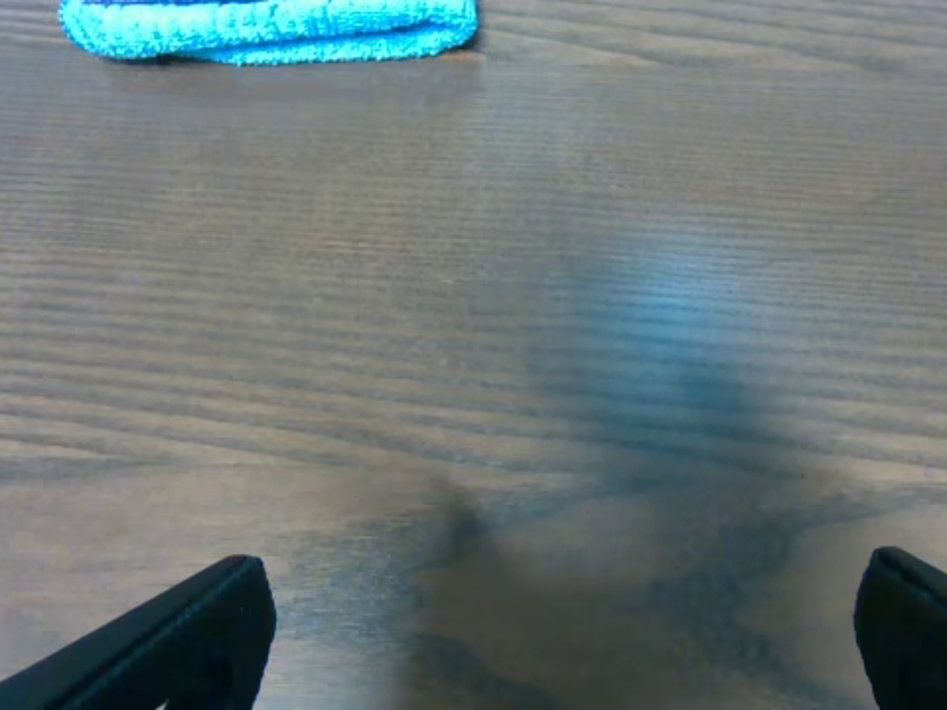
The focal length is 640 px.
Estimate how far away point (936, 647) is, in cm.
7.1
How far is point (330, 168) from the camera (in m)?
0.240
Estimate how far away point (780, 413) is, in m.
0.194
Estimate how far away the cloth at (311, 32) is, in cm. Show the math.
Actual span: about 15.9 cm
Opposite edges: (68, 32), (474, 32)
Span in pixels = 474 - 68 = 406 px
Depth = focal length * actual span / span in pixels = 640 * 15.9 / 406 = 25.1 cm
